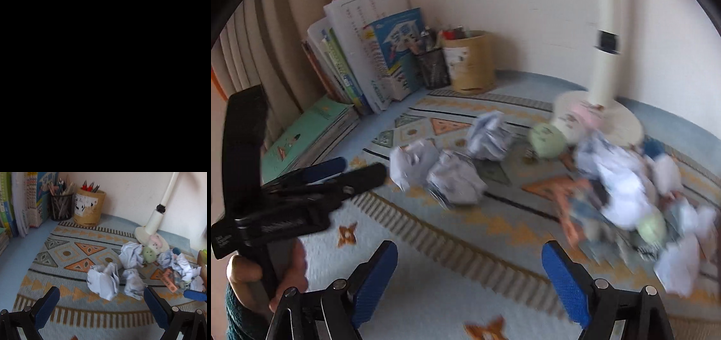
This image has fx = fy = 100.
what is distance of the green round plush toy at (148, 255) to the camera
Give it in cm. Answer: Approx. 25.0cm
The spot at (97, 317) is how far from the green round plush toy at (148, 255) in cm? Answer: Approx. 19.8cm
Distance from camera to the patterned woven mat at (72, 312): does it exceed 30cm? Answer yes or no. Answer: No
If you measured straight from the patterned woven mat at (72, 312) to the spot at (44, 320) with a ruler, what would you get in cm? Answer: Approx. 8.4cm
is the spot at (180, 304) more distant from the lens than the spot at (97, 317)
Answer yes or no. Answer: Yes
how far is the spot at (180, 304) from the spot at (44, 277) in real life
Give it in cm. Answer: Approx. 33.0cm
From where this photo was taken, how far away is the spot at (44, 320) in cm? Answer: Approx. 6.2cm
